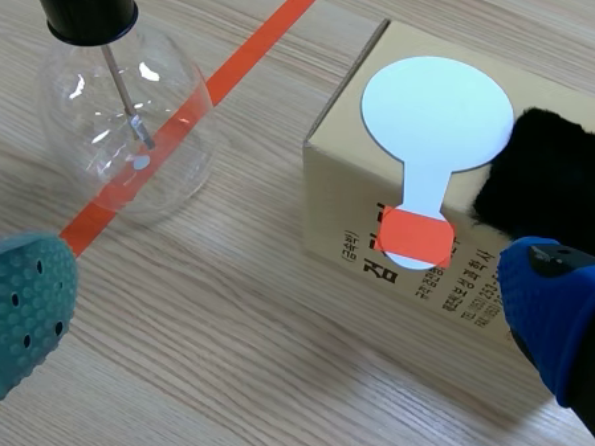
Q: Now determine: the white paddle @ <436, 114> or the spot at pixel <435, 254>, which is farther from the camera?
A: the white paddle @ <436, 114>
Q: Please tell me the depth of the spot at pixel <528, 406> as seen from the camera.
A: about 0.278 metres
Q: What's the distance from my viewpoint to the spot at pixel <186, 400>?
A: about 0.283 metres
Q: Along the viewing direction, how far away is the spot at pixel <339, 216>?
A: about 0.263 metres
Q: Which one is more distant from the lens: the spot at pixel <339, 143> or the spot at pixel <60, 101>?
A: the spot at pixel <60, 101>
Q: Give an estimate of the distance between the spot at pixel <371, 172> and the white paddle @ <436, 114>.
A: about 0.046 metres
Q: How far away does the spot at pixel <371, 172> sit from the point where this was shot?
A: about 0.225 metres
